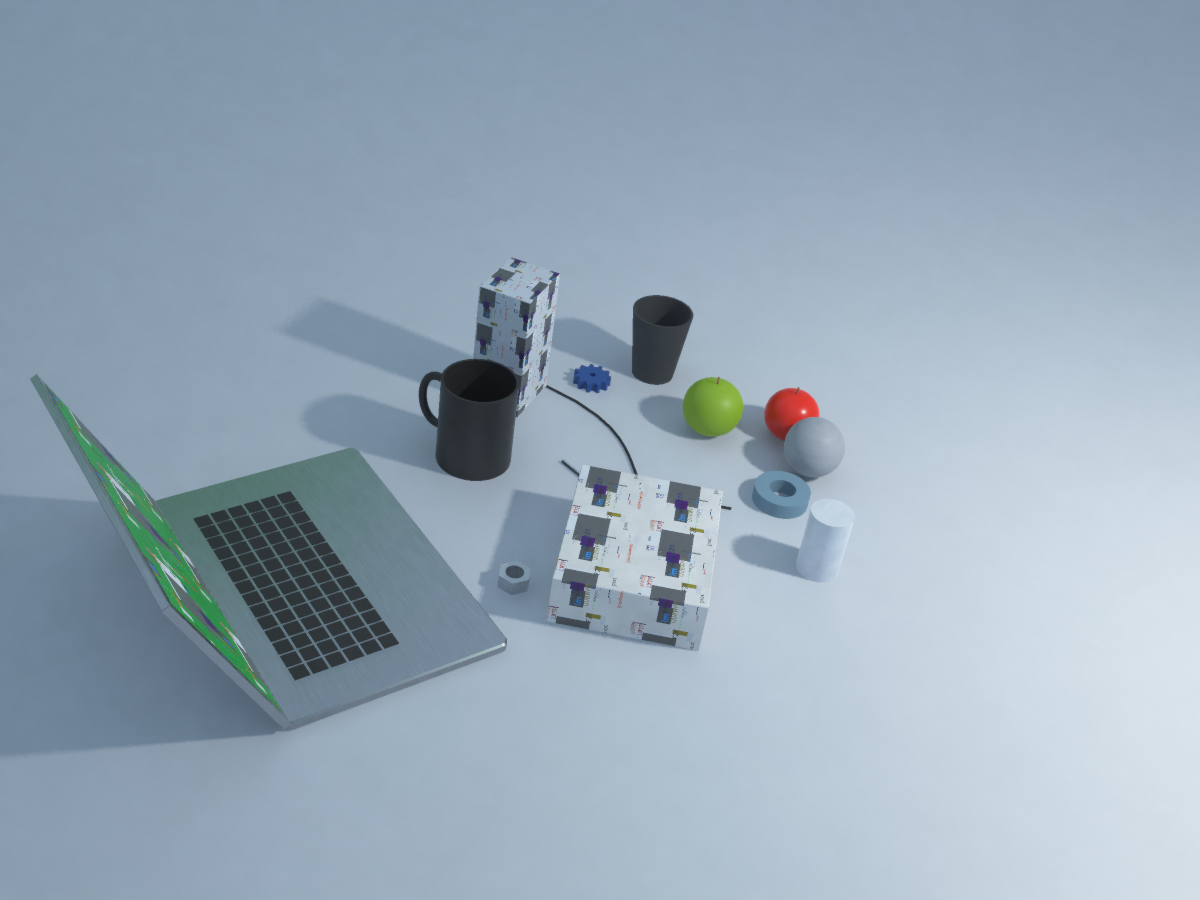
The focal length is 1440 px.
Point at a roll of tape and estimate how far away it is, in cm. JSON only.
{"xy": [778, 502], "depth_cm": 167.9}
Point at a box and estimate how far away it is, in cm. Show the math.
Location: (637, 558)
Opposite edges: (562, 542), (712, 571)
Apparent size = sqrt((712 - 562)^2 + (571 - 542)^2) = 153 px
Actual size: about 16.0 cm
Depth = focal length * actual size / apparent size = 1440 * 16.0 / 153 = 150.6 cm
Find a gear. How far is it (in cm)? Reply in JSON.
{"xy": [592, 378], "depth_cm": 184.8}
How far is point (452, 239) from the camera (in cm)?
211.3
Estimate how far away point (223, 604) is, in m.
1.45
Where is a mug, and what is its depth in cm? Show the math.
Location: (473, 425)
Opposite edges: (459, 478), (472, 359)
Apparent size = sqrt((472 - 459)^2 + (478 - 359)^2) = 120 px
Actual size: about 14.0 cm
Depth = focal length * actual size / apparent size = 1440 * 14.0 / 120 = 168.0 cm
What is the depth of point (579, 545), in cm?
150.9
